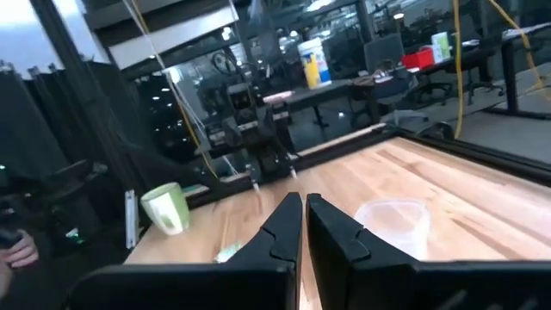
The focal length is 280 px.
Input: Check whether the cup at pixel (394,219) sits less than 630 millimetres away from the jaw tips. Return a boolean.
Output: true
